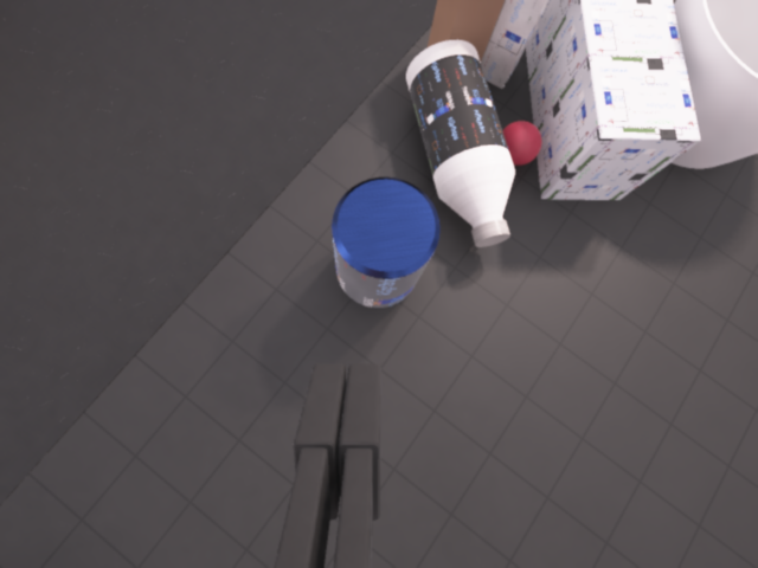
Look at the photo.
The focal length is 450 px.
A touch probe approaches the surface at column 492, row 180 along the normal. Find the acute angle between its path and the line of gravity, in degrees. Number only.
32
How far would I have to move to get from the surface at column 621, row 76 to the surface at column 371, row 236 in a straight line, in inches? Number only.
9.2
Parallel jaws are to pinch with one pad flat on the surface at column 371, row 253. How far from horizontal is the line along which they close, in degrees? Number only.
90
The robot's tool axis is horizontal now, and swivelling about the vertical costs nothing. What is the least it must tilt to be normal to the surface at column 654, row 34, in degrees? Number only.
90
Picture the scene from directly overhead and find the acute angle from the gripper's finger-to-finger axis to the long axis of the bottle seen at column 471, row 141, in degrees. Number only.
77
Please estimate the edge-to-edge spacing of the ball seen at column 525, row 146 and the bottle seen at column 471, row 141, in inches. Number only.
0.2
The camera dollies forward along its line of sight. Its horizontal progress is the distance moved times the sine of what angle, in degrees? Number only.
14
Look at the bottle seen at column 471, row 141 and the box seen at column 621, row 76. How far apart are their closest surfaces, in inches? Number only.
1.6
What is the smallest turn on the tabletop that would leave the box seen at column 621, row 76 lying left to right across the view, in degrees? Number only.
89
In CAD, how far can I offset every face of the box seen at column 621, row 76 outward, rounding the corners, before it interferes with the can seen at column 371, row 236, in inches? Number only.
5.4
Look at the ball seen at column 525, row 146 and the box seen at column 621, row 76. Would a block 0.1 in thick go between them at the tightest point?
yes
